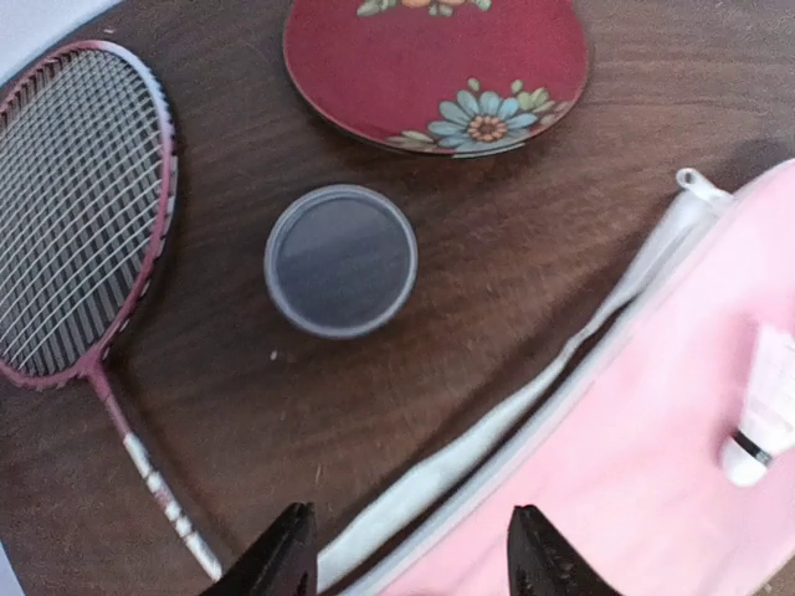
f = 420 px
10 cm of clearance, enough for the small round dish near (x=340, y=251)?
yes
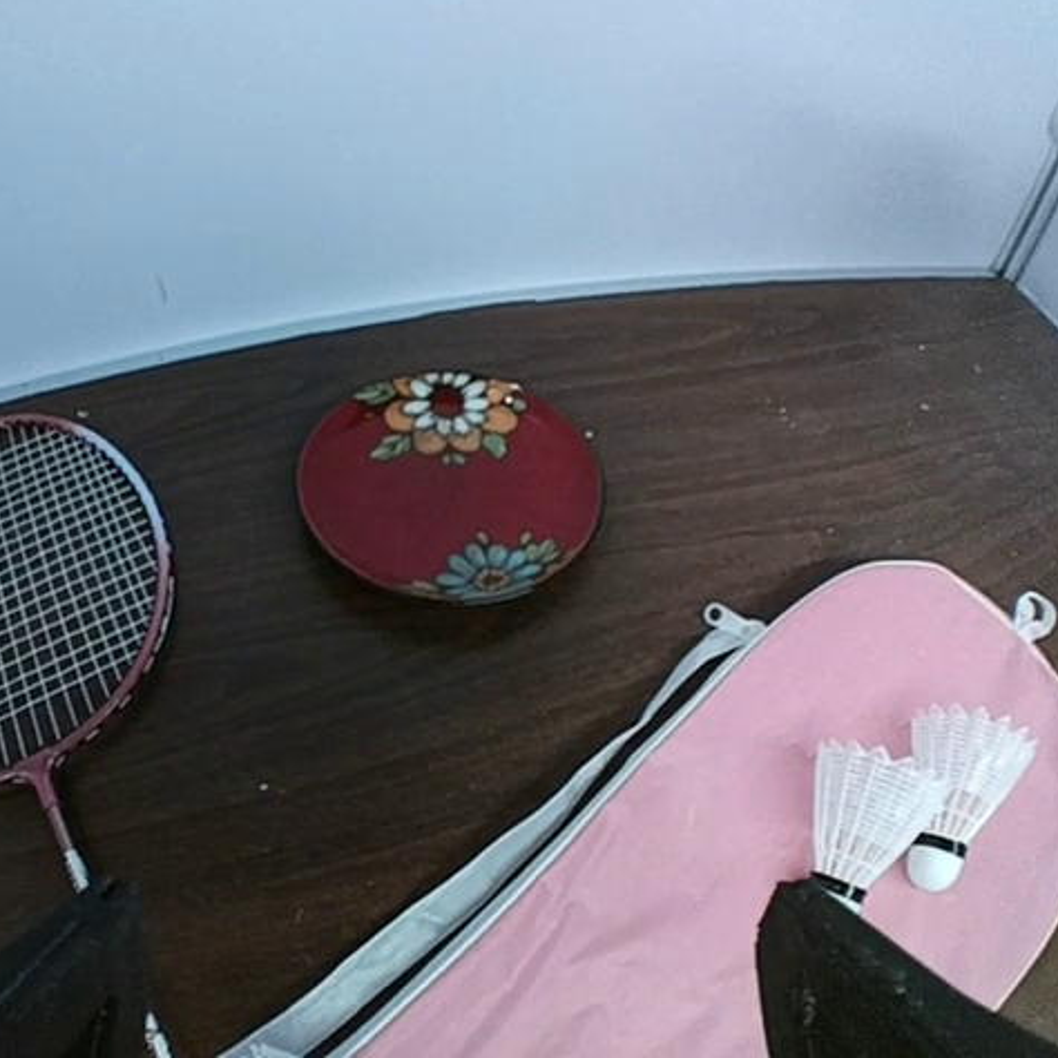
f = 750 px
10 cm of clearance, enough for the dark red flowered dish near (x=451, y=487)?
no
